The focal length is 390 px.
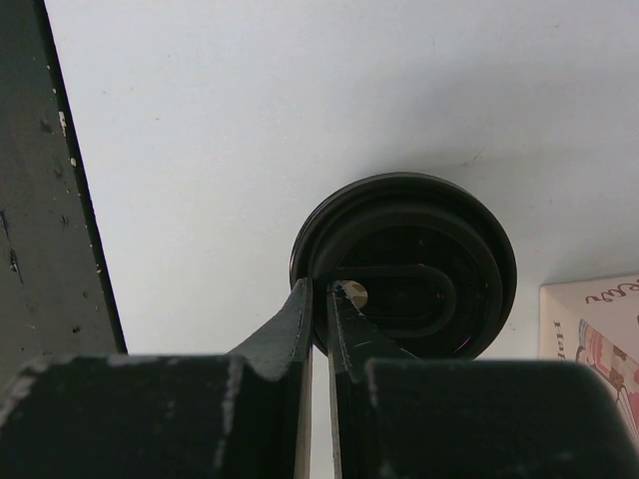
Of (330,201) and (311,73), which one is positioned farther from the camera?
(311,73)

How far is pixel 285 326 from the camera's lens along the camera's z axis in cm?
9.6

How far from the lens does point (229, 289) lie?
0.277 meters

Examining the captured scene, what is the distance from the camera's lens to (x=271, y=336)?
90mm

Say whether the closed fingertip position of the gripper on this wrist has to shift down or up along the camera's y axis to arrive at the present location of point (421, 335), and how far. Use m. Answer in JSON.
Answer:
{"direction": "down", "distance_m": 0.020}

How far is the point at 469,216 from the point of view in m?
0.151

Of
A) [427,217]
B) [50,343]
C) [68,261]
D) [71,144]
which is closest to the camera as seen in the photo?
[427,217]

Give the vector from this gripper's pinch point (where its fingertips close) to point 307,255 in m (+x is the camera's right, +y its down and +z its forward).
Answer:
(-0.006, -0.011, 0.007)

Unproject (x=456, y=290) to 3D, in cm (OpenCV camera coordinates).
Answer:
(5.2, 1.9, 15.1)

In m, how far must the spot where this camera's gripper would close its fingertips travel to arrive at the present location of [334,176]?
0.114

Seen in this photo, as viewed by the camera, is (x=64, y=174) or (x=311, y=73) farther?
(x=64, y=174)

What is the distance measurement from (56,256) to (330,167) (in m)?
0.207

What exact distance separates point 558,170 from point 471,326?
140mm

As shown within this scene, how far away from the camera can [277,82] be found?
0.233 meters

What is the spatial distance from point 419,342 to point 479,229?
0.166ft

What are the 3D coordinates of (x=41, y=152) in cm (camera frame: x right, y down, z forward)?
(-18.7, -5.9, 25.5)

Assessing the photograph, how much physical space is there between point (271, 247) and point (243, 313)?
0.055 m

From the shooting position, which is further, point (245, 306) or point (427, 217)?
point (245, 306)

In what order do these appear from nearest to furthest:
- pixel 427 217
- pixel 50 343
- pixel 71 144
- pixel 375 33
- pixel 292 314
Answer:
pixel 292 314 → pixel 427 217 → pixel 375 33 → pixel 71 144 → pixel 50 343

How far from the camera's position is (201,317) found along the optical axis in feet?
0.938

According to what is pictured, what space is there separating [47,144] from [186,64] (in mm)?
109

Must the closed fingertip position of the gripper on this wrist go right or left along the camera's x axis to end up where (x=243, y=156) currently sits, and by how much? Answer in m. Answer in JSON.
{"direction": "left", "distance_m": 0.050}

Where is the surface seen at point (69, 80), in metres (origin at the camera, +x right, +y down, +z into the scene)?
(-0.160, -0.102, 0.243)

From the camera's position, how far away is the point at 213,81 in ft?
0.775

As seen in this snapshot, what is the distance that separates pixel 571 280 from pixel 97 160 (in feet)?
1.061

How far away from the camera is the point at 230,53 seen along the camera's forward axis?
0.231 meters

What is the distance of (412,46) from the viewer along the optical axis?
0.727 ft
